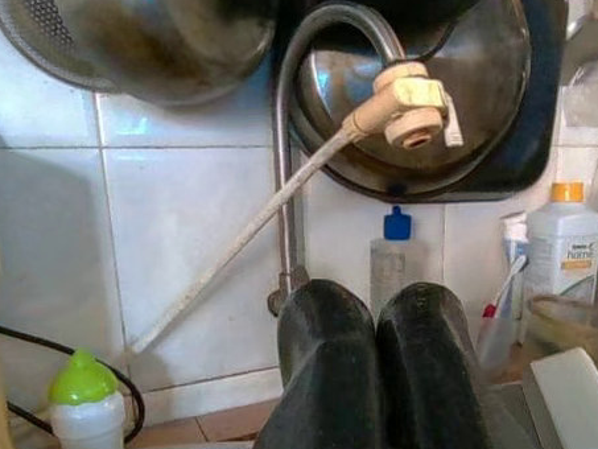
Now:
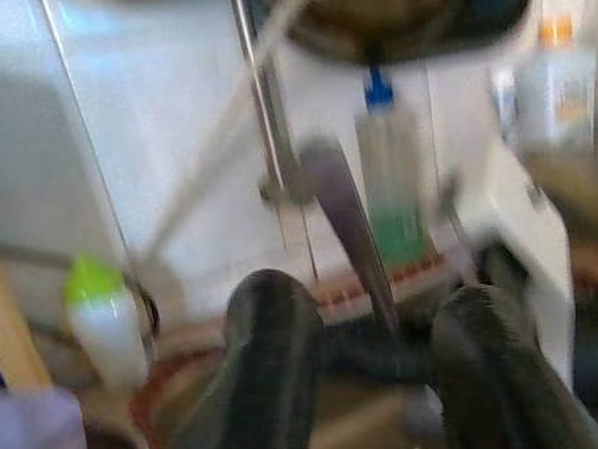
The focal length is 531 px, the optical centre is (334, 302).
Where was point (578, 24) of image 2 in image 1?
[588, 188]
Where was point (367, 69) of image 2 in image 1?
[389, 204]
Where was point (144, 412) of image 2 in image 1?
out of view
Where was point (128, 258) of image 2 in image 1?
[125, 352]
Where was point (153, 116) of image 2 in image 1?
[178, 219]
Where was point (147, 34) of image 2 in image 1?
[187, 145]
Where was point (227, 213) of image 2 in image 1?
[232, 319]
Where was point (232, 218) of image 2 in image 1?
[236, 325]
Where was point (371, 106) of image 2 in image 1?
[388, 236]
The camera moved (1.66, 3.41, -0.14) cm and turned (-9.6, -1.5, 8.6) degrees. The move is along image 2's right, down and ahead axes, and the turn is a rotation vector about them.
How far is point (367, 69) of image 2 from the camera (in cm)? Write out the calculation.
Same point in image 1: (389, 204)
Lens distortion: small
Corrected for the turn = (389, 204) rotated by (9.6, 1.5, -8.6) degrees = (383, 99)
Parallax in y = 99 - 69 = 30 px
Pixels from centre = 99 - 302 = -203 px
Depth = (focal length * move down - pixels from centre * move ahead) / parallax = (531 * 3.41 - (-203) * (-0.14)) / 30 = (1810.71 - 28.42) / 30 = 1782.29 / 30 = 59.4 cm
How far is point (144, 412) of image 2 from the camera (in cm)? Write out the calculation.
Same point in image 1: out of view, so can't triangulate
Depth ~ 42.5 cm
